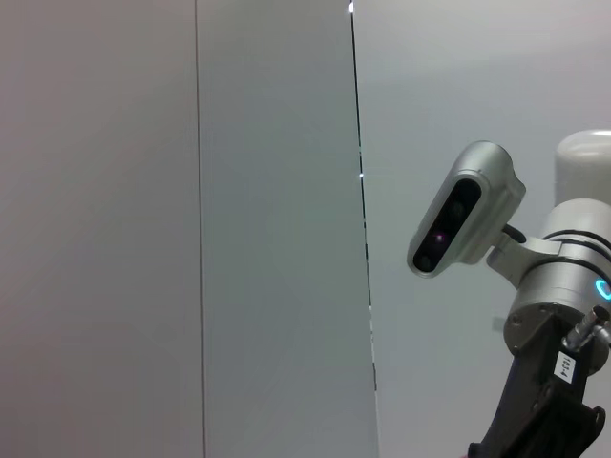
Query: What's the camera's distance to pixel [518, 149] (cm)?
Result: Pixel [518, 149] sits about 83.1 centimetres away.
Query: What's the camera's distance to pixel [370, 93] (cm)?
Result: Pixel [370, 93] sits about 93.3 centimetres away.
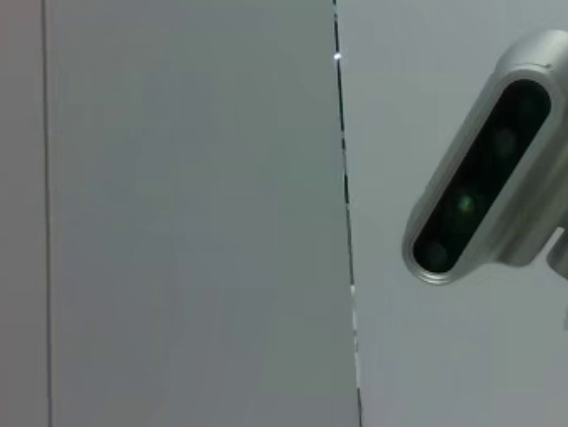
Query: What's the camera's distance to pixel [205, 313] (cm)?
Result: Pixel [205, 313] sits about 72.0 centimetres away.
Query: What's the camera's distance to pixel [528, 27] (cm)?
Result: Pixel [528, 27] sits about 85.1 centimetres away.
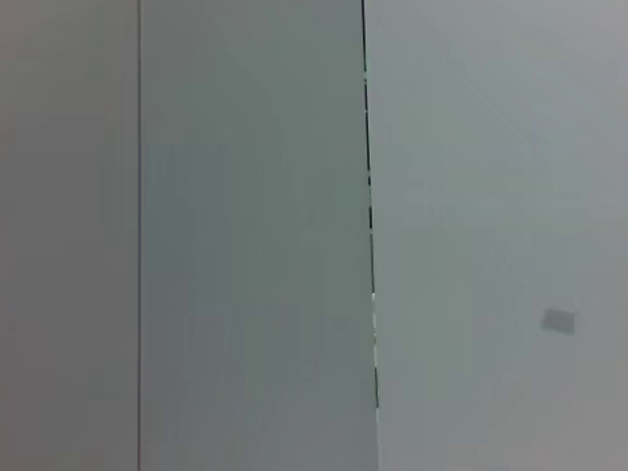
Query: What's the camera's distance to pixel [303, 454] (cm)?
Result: Pixel [303, 454] sits about 78.9 centimetres away.
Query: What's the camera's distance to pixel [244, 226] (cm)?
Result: Pixel [244, 226] sits about 71.9 centimetres away.
